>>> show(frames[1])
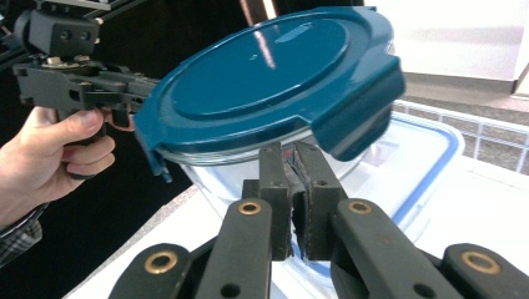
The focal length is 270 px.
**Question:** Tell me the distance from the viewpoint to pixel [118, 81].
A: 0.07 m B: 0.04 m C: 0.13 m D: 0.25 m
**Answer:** D

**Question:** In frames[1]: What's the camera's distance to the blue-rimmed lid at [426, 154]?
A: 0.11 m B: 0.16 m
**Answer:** B

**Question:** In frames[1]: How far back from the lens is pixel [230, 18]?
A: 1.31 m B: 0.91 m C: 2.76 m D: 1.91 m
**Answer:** A

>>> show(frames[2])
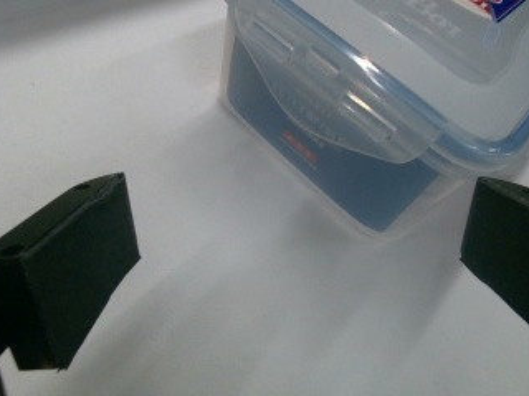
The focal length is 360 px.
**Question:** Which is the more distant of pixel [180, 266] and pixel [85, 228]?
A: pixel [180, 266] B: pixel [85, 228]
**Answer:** A

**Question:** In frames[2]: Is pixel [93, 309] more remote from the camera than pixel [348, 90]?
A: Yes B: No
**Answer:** B

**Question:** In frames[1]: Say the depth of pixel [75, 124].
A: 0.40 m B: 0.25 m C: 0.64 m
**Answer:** B

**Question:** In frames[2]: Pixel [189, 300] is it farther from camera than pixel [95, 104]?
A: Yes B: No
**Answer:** B

